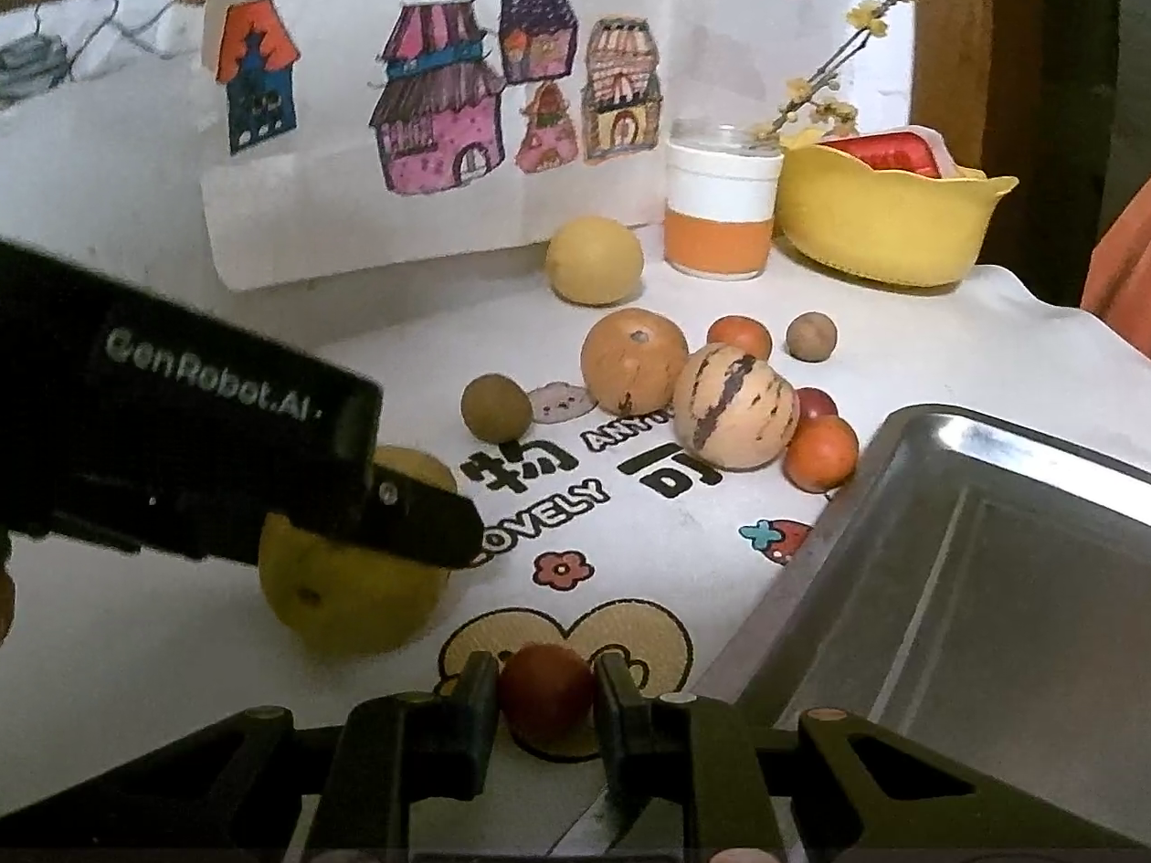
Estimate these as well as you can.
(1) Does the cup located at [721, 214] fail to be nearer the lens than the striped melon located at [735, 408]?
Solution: yes
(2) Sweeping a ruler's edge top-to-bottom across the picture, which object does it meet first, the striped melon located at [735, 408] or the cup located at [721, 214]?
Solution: the cup
